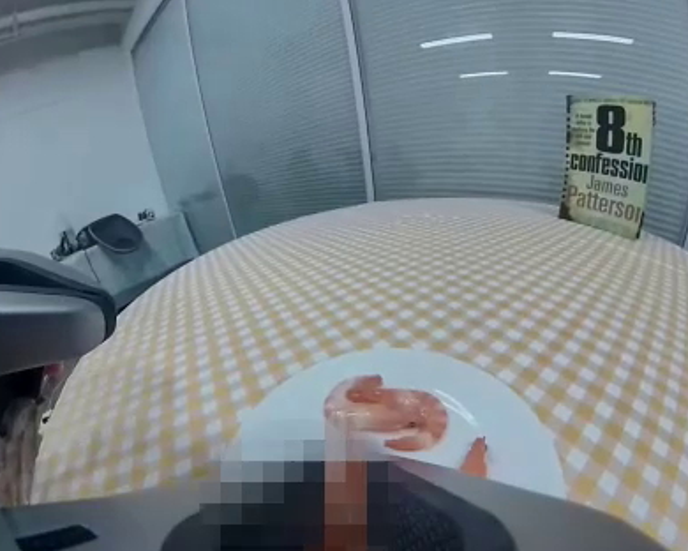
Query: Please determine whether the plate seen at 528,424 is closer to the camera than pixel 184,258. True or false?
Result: true
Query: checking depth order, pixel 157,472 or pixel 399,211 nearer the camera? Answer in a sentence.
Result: Checking pixel 157,472 against pixel 399,211, the one with less depth is pixel 157,472.
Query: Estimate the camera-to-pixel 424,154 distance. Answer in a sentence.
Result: From the viewpoint of this photo, pixel 424,154 is 87.1 cm away.
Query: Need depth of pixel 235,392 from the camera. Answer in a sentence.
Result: Relative to the camera, pixel 235,392 sits at a depth of 16.0 cm.
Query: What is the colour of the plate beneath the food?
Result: White.
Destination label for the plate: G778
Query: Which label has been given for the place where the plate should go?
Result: The label given for the plate's destination is G778.
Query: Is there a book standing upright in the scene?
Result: Yes, a book is standing upright on the table.
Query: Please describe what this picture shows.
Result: The picture shows a table covered with a checked cloth, on which a plate of shrimp lies near a gripper and a book stands upright towards the back, with glass partitions and a white wall beyond.
